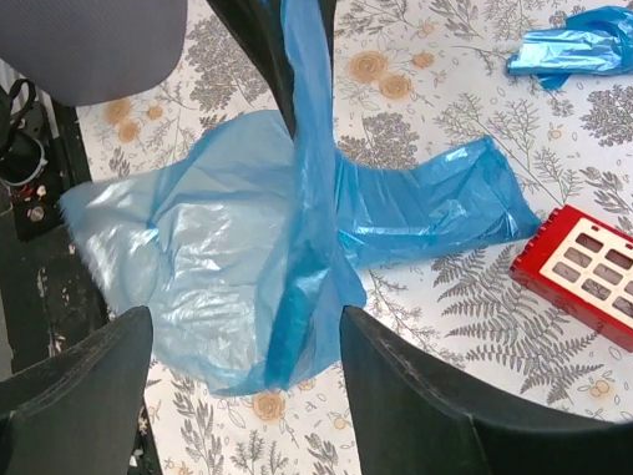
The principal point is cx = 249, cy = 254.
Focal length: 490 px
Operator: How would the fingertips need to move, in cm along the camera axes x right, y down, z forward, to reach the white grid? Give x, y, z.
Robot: (26.7, -2.8, 20.6)
